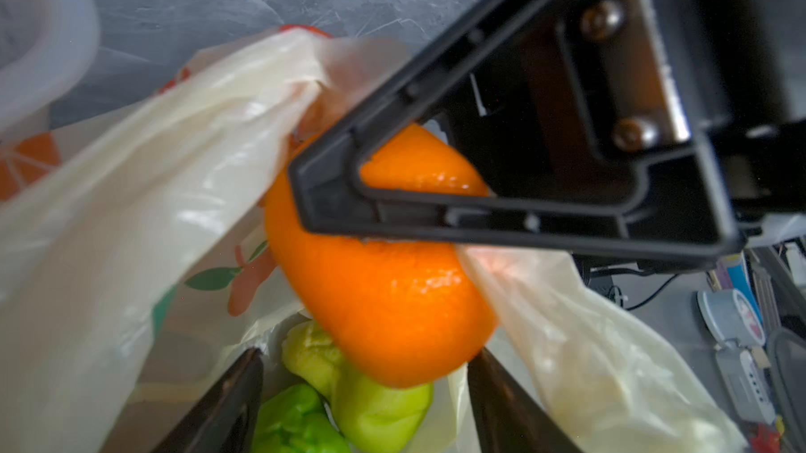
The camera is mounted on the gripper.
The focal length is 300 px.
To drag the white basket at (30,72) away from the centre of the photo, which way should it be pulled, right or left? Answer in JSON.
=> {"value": "left"}
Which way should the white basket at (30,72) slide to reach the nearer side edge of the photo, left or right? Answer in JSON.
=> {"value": "left"}
